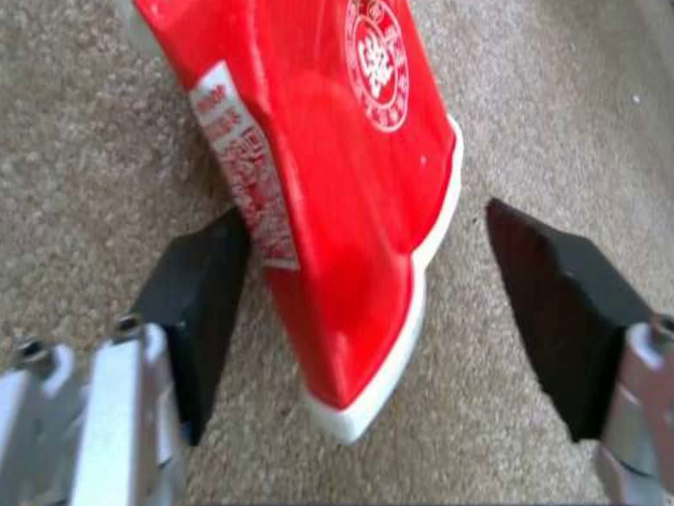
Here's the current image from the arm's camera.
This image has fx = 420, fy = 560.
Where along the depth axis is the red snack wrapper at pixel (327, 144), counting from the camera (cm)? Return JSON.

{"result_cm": 12.4}

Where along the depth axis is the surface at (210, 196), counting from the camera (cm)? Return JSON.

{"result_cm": 18.2}

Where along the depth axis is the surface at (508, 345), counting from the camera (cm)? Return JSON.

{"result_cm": 23.0}

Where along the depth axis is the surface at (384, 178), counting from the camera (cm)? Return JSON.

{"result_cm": 14.7}

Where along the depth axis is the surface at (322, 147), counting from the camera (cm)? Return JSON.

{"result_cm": 12.2}

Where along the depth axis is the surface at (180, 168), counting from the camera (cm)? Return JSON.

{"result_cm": 17.7}

